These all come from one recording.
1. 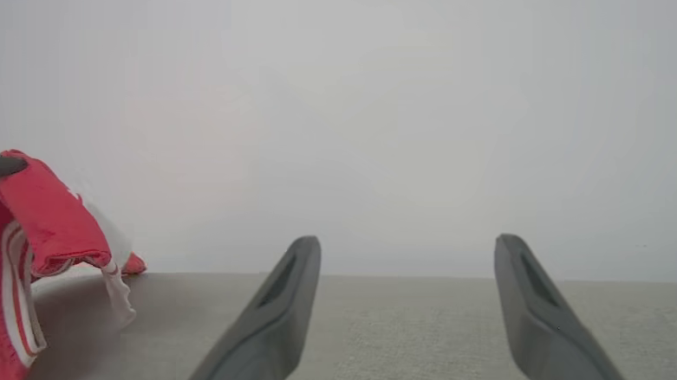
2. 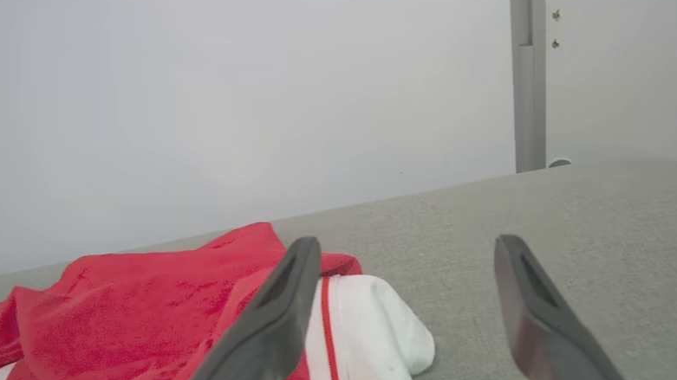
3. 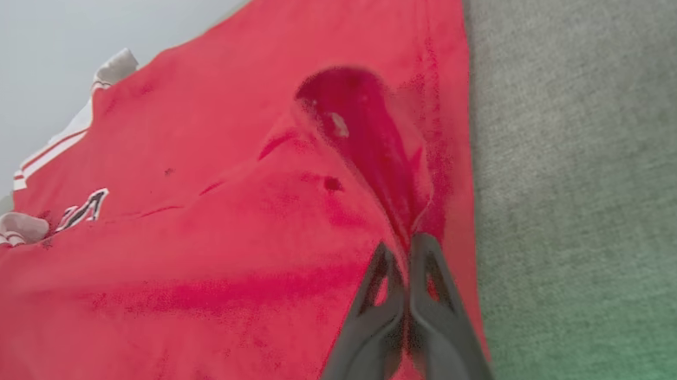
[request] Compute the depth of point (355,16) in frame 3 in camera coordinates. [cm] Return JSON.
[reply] {"value_cm": 20.7}
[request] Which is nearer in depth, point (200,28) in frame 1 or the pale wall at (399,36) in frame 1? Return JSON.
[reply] {"value": "pale wall at (399,36) in frame 1"}
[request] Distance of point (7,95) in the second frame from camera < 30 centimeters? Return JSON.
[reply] {"value": false}
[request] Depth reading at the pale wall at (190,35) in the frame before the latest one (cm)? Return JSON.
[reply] {"value_cm": 49.0}
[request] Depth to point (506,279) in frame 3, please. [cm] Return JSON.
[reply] {"value_cm": 13.4}
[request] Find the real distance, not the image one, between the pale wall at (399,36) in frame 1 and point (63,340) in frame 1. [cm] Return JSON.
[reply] {"value_cm": 45.1}
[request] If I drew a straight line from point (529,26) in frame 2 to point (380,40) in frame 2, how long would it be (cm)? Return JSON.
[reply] {"value_cm": 20.4}
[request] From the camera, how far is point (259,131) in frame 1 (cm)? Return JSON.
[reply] {"value_cm": 56.3}
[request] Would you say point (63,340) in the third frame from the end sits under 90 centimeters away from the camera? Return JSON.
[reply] {"value": true}
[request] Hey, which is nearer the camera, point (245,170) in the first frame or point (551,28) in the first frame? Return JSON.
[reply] {"value": "point (551,28) in the first frame"}
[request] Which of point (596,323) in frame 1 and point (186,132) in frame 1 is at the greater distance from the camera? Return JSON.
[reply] {"value": "point (186,132) in frame 1"}
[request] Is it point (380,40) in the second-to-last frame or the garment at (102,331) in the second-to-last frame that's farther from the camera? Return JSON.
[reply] {"value": "point (380,40) in the second-to-last frame"}
